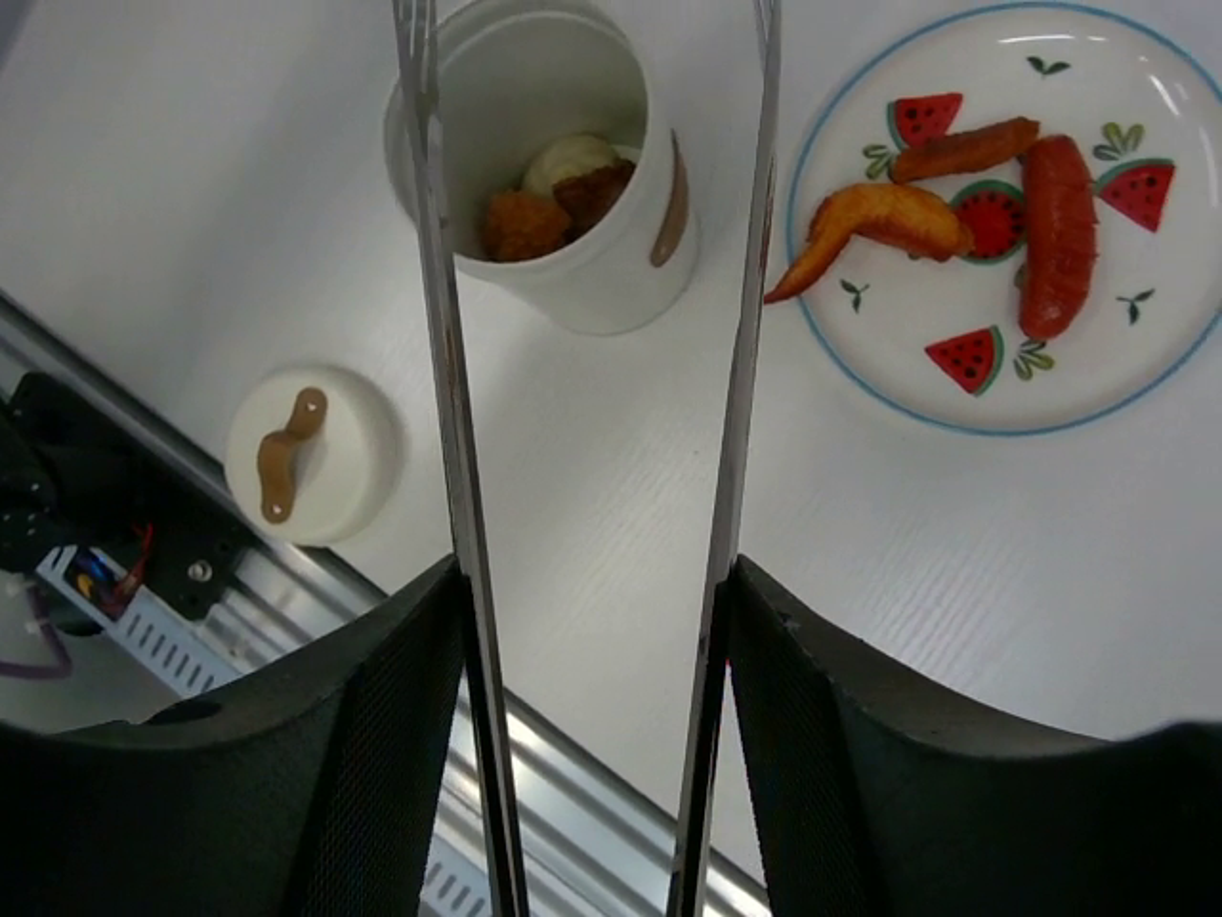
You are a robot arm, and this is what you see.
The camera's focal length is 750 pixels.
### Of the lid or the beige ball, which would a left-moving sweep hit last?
the lid

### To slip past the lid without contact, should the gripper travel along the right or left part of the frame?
right

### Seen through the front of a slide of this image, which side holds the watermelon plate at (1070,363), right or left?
right

